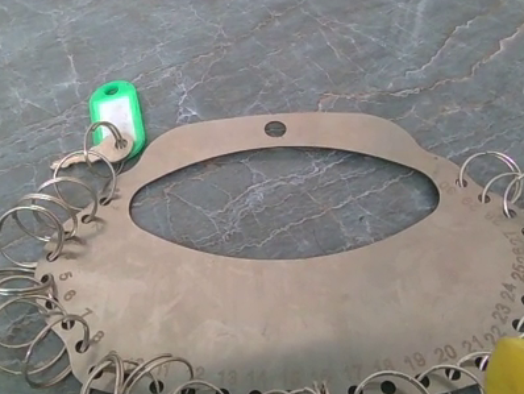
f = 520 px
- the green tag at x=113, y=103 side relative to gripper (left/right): left
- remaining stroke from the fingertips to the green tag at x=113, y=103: 0.15 m
